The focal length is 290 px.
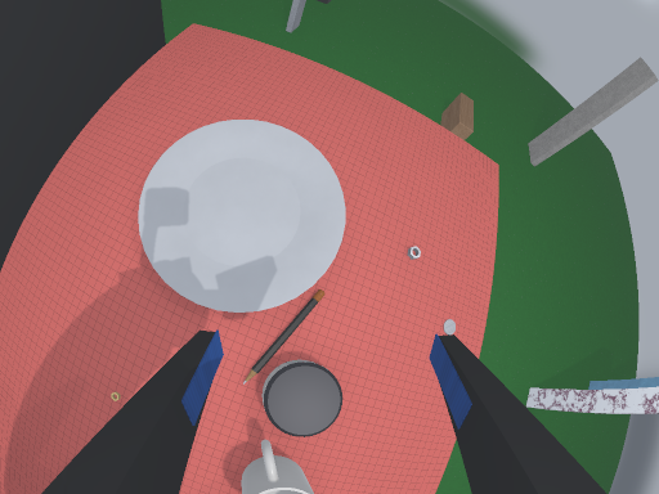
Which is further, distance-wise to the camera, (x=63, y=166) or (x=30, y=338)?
(x=63, y=166)

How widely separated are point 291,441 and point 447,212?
39.7cm

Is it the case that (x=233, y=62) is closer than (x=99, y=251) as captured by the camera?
No

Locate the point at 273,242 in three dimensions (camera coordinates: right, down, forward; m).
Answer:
(-0.067, -0.005, 0.346)

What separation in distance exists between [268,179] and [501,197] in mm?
1933

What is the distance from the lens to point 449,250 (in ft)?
1.385

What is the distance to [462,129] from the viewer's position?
154.7cm

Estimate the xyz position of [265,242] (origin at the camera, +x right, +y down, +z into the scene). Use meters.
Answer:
(-0.076, -0.005, 0.343)

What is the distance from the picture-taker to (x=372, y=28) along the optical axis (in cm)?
201.7

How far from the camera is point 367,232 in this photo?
0.390m

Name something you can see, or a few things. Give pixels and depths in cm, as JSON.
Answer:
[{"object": "nut", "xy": [411, 254], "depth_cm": 39.0}, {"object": "mug", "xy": [285, 479], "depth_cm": 21.7}, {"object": "can", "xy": [301, 398], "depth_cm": 27.3}, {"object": "plate", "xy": [241, 215], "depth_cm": 34.4}, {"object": "pencil", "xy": [285, 335], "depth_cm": 31.3}, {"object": "coin", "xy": [449, 327], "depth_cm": 38.2}]

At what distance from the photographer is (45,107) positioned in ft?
0.902

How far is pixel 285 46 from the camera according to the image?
165.3 cm

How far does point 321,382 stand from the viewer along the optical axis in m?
0.283

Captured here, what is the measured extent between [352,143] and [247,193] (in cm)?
18.1

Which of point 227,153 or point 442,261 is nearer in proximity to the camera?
point 227,153

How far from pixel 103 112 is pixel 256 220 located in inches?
12.62

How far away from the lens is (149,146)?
337 millimetres
